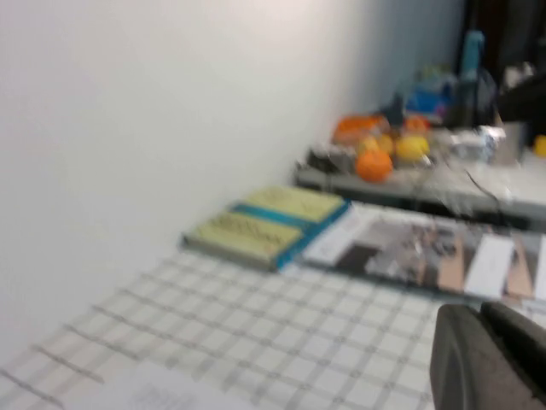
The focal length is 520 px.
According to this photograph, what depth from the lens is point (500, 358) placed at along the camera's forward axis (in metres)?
0.086

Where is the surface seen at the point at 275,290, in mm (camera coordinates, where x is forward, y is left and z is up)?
(750, -7, -108)

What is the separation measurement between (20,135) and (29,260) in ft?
0.475

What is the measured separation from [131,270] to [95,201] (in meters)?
0.132

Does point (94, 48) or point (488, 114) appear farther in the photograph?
point (488, 114)

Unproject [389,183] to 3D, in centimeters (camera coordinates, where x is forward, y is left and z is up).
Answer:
(116.0, -26.7, 7.5)

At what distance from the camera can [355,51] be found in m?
1.374

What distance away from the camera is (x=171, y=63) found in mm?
767

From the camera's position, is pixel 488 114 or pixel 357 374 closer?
pixel 357 374

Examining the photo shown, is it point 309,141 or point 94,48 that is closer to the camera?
point 94,48

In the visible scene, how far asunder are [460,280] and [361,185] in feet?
1.522

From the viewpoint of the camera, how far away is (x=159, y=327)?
0.670 m

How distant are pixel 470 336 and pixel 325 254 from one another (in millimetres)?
730

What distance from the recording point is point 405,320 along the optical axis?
27.02 inches

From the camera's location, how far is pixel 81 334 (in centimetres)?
65.7

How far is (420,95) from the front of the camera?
1.708 meters

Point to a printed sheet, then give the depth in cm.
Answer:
(426, 253), 83.3 cm

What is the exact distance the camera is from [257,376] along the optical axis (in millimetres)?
589
